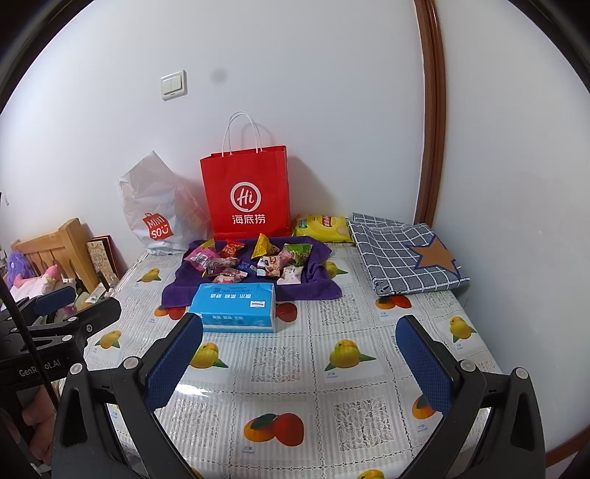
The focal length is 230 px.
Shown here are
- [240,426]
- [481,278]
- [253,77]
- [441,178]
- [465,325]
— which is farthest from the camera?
[441,178]

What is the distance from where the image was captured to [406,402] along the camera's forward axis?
0.258 m

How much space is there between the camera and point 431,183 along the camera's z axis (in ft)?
2.101

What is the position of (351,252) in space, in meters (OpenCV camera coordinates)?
(0.143, 0.006, 0.614)

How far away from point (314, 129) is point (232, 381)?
2.135 feet

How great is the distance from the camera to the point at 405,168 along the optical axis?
66.1 centimetres

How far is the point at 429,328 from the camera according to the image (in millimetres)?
375

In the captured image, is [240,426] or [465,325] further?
[465,325]

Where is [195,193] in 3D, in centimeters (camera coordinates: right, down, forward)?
(-34.6, -19.0, 68.5)

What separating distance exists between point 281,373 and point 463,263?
550mm

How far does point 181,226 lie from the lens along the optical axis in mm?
589

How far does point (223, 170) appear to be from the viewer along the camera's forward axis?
1.779 ft

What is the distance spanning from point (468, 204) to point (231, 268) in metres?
0.650

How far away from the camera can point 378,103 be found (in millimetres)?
551

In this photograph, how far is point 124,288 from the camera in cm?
49.7

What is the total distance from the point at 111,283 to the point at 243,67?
3.110ft

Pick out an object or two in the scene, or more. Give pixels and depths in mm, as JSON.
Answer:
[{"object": "white plastic bag", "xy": [155, 210], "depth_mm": 534}, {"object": "yellow chip bag", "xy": [322, 227], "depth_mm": 667}, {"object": "blue tissue pack", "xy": [236, 307], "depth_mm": 378}, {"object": "purple towel", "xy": [316, 285], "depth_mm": 464}, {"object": "red paper bag", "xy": [246, 192], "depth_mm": 577}]

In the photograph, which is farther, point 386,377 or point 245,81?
point 245,81
